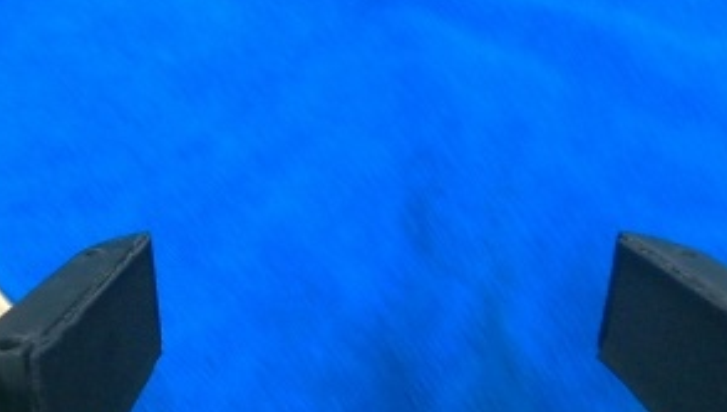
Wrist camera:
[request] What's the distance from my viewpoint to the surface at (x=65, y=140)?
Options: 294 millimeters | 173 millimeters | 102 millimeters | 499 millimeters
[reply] 173 millimeters
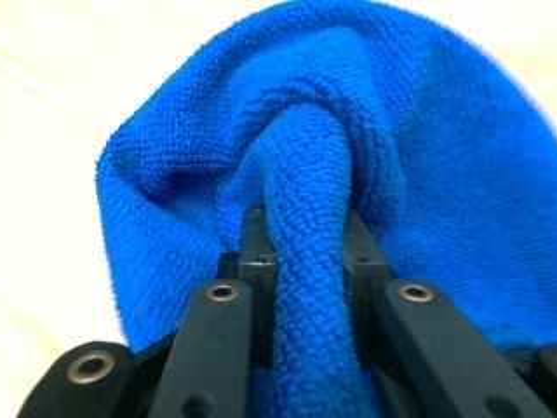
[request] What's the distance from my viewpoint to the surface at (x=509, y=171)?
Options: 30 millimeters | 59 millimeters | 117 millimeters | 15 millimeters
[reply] 117 millimeters
